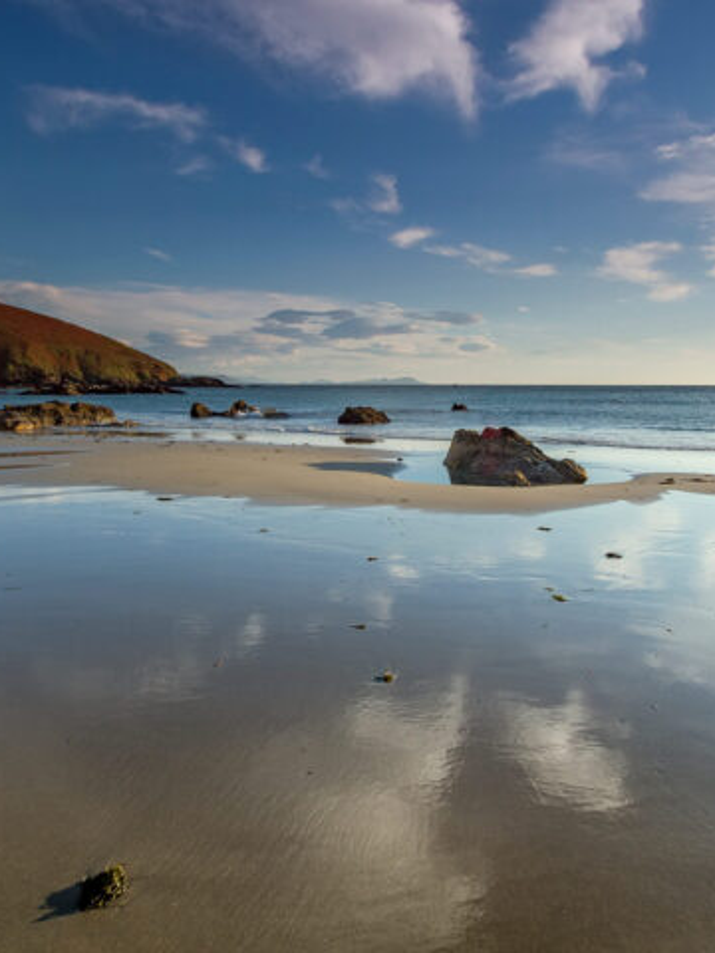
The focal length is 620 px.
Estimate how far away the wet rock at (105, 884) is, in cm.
195.3
